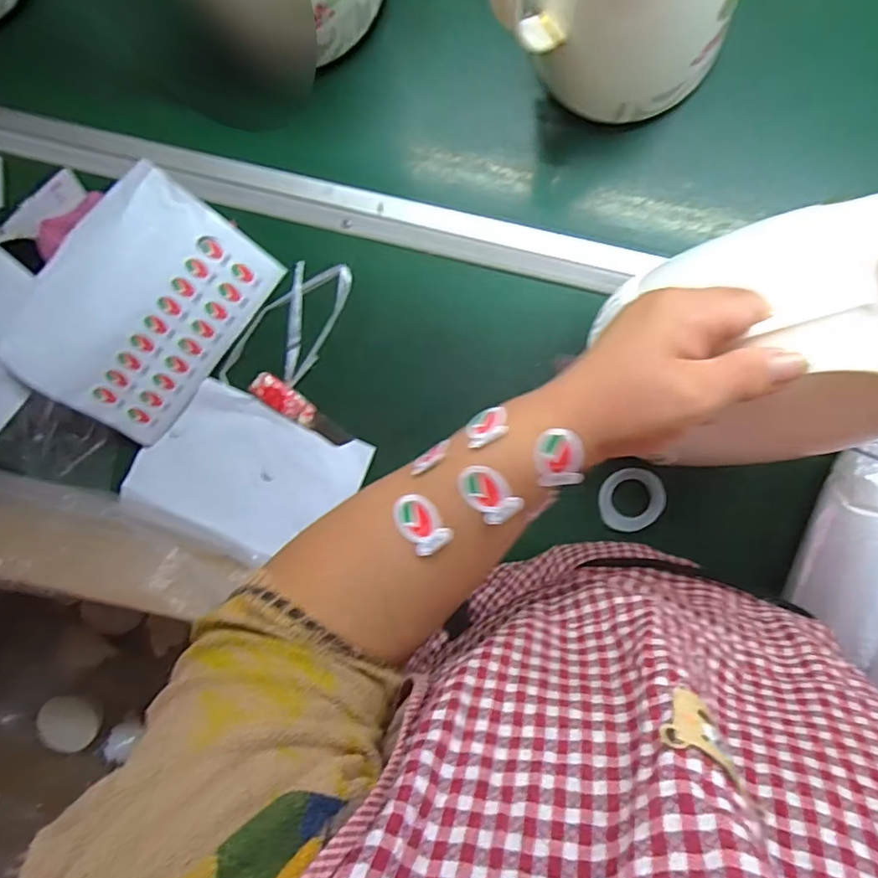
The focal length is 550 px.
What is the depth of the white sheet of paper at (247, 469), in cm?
55.8
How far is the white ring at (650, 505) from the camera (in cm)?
51.6
